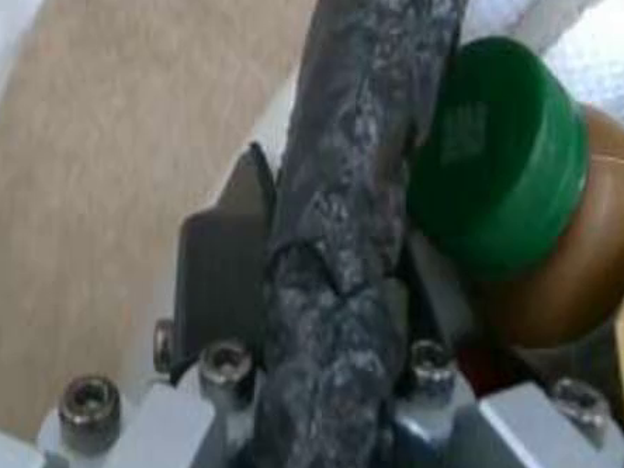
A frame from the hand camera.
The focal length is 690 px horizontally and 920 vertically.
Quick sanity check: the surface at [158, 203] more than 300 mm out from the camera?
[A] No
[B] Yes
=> B
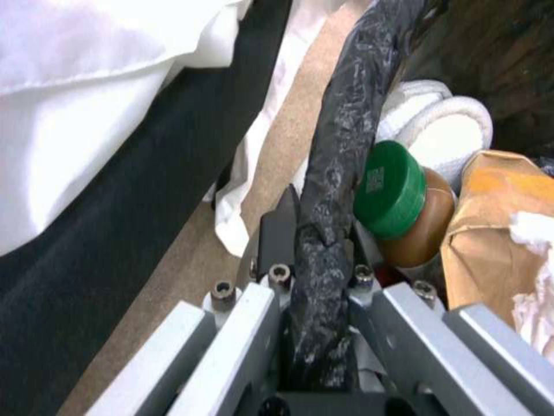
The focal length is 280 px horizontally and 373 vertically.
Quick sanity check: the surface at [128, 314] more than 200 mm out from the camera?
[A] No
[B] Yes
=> B
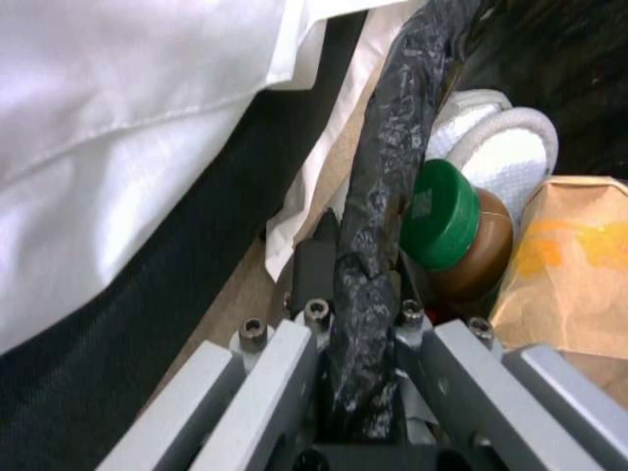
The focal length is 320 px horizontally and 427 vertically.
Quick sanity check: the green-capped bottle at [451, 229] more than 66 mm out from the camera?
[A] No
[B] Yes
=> B
